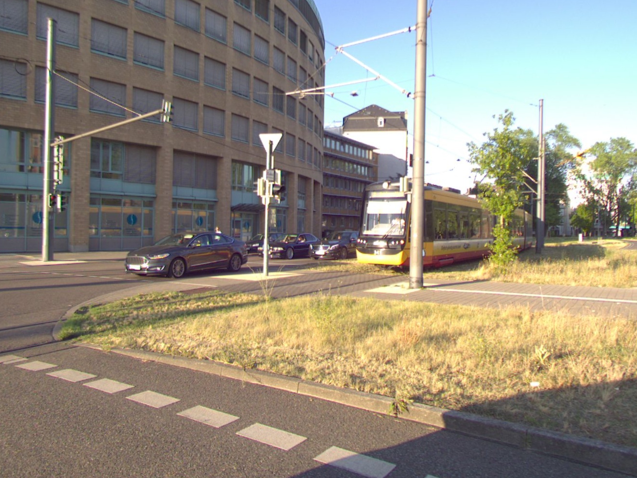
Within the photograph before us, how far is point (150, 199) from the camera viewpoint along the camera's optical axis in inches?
1280

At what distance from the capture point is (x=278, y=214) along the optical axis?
47.6 m

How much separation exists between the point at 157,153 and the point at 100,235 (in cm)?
658

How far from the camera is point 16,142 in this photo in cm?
3064

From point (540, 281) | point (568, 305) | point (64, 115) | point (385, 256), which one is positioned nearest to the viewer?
point (568, 305)

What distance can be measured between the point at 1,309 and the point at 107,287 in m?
3.54

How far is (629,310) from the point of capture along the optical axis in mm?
8321

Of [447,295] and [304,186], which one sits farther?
[304,186]

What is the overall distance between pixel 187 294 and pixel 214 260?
5673 millimetres

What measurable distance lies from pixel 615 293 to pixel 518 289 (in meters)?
2.00

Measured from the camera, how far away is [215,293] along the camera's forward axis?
10928mm

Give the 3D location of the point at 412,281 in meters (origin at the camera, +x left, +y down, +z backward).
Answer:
(-2.78, 1.21, -14.36)

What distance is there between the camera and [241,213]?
128ft

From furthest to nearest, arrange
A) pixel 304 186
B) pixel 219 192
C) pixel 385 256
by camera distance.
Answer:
1. pixel 304 186
2. pixel 219 192
3. pixel 385 256

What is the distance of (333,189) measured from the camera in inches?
3107

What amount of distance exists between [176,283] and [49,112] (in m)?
20.2

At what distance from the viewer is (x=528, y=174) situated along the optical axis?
16805mm

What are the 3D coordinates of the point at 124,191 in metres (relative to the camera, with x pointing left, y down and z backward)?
(12.55, -3.00, -31.03)

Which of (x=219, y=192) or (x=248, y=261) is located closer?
(x=248, y=261)

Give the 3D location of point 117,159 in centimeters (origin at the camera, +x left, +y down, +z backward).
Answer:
(1317, -507, -3143)

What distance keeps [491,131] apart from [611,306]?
32.5 feet

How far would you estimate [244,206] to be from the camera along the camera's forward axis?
40056 mm

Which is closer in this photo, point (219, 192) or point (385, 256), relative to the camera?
point (385, 256)
